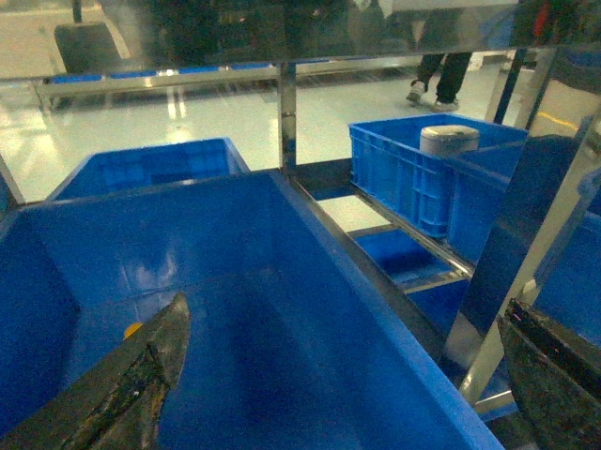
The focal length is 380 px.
Pixel x=507, y=322 sits 9.8 centimetres from the camera.
The picture puts the white roll at x=448, y=140 at a depth of 91.2 centimetres.
Between pixel x=125, y=254 and pixel x=238, y=379, the one lying at greater depth is pixel x=125, y=254.
The distance from the camera to pixel x=350, y=164 is 108.2 centimetres.
